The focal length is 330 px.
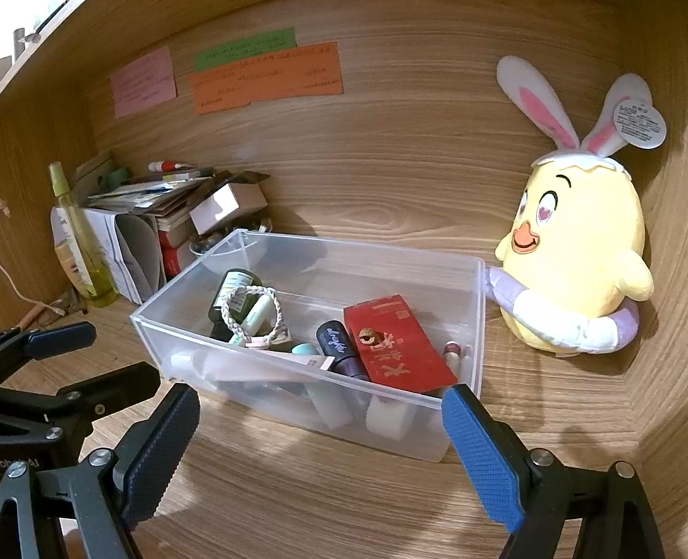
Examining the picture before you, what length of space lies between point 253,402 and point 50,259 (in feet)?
1.550

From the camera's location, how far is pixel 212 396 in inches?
10.03

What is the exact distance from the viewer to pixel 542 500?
0.051 m

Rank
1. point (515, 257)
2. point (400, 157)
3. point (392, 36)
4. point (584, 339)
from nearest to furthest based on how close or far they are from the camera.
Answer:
point (584, 339) → point (515, 257) → point (392, 36) → point (400, 157)

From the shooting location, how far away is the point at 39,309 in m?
0.371

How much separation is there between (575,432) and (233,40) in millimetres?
536

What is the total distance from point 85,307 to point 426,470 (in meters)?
0.491

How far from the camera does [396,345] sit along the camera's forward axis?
0.252 metres

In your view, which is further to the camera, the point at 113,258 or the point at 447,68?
the point at 113,258

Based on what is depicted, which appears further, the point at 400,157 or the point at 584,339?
the point at 400,157

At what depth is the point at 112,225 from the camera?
0.310m

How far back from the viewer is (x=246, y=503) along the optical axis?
0.174 metres

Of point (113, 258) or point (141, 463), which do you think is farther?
point (113, 258)

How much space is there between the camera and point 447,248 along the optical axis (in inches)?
15.38

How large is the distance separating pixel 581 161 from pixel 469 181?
0.483 ft

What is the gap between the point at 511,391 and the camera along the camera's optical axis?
239mm

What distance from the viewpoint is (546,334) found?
0.658 ft

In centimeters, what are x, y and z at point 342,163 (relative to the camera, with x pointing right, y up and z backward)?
(0.0, 13.7, -37.6)

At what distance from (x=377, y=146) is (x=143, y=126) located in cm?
36.7

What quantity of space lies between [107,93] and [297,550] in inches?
25.95

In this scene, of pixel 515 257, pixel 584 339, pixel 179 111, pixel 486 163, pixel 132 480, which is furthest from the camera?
pixel 179 111

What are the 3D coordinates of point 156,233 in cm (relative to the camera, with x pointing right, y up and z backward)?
(-23.6, 6.2, -36.9)

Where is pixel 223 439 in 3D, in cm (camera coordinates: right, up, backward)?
(-9.1, -12.2, -21.9)
